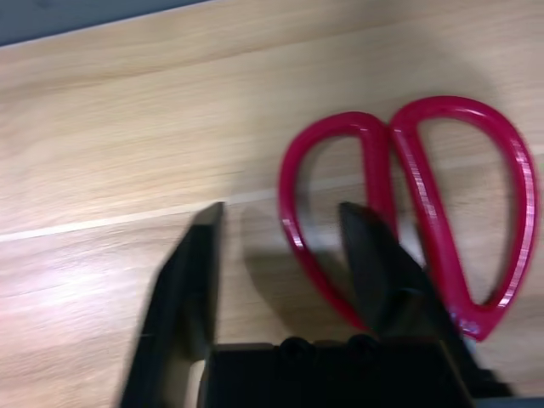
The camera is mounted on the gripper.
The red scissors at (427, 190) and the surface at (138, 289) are 13 centimeters apart.
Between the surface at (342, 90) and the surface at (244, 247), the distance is 8 centimeters.
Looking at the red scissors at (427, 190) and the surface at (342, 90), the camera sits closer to the red scissors at (427, 190).
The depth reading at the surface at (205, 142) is 16 centimeters.
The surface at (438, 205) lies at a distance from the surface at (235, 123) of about 9 centimeters.
